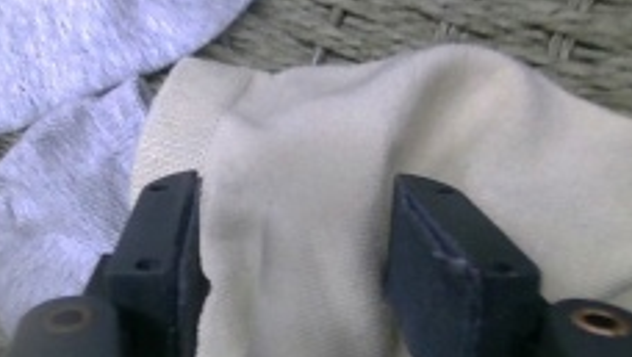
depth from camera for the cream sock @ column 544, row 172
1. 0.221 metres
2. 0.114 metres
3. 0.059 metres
2
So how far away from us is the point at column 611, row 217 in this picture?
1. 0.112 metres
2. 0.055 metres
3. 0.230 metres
1
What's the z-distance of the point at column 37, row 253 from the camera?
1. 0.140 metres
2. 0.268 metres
1
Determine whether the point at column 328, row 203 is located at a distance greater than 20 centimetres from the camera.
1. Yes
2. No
2
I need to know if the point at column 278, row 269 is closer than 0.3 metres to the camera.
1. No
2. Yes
2
